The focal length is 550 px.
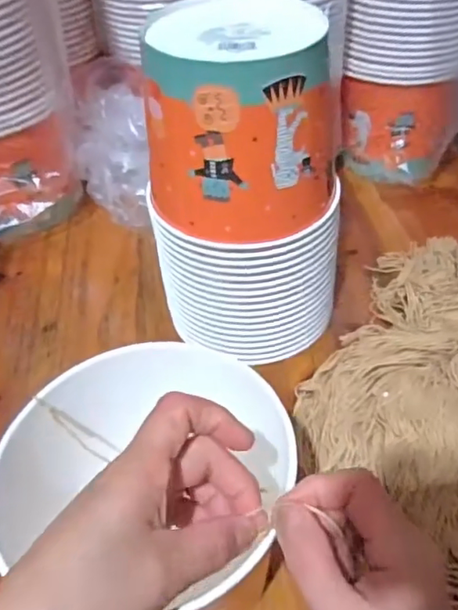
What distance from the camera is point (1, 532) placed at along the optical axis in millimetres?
285

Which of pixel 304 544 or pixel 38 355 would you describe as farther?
pixel 38 355

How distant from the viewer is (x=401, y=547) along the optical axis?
24.0 centimetres

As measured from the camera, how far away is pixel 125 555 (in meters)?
0.220

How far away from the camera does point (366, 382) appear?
44.5 cm

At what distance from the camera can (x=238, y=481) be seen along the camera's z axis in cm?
26.6

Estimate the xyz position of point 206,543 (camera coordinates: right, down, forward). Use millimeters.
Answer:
(-10, 103, 238)

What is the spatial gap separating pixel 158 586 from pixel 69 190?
59.9cm

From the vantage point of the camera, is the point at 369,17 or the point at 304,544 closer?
the point at 304,544

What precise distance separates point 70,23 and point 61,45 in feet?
0.377

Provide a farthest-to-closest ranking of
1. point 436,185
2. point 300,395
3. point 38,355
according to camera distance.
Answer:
point 436,185
point 38,355
point 300,395

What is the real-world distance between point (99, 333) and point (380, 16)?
45.7cm

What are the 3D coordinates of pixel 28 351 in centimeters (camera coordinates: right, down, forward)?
(-19.8, 4.6, 55.7)

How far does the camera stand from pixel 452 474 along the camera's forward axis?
365 mm

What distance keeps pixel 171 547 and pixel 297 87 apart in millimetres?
284

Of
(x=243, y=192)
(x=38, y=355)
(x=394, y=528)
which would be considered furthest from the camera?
(x=38, y=355)

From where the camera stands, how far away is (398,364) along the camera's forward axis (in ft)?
1.464

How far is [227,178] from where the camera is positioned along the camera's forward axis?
0.387m

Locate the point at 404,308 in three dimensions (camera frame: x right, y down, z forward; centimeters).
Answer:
(17.2, 0.4, 53.0)

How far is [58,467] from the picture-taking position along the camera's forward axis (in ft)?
1.080

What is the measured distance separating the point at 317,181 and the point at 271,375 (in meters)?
0.184

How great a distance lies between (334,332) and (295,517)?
0.299 metres
